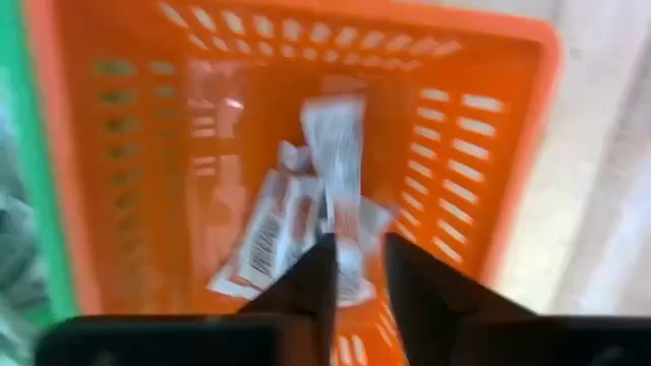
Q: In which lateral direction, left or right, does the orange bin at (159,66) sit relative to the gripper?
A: left
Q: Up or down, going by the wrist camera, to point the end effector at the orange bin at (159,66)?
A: up
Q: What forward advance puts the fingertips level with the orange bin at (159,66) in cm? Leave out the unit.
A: 0.8
